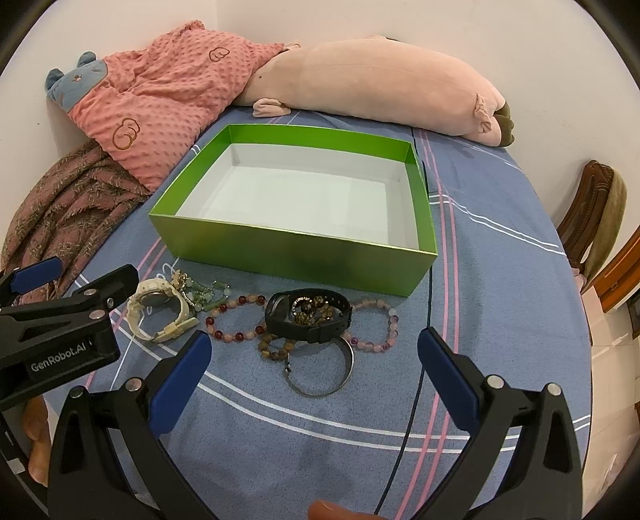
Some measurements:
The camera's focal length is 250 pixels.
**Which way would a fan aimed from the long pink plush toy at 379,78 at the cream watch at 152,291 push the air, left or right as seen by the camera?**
Left

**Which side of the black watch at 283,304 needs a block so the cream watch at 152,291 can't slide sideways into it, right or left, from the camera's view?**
Left

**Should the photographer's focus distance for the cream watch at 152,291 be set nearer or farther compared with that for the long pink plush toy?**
Nearer

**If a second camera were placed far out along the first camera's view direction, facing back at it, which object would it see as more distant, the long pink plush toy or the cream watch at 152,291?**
The cream watch

